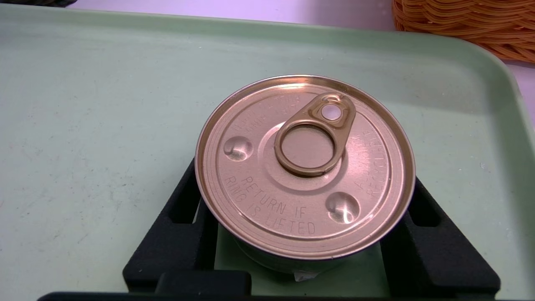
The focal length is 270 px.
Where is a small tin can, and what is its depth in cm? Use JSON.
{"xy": [305, 159], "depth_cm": 8.3}
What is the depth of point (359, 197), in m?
0.080
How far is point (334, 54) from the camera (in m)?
0.172
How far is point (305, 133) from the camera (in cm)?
8.8
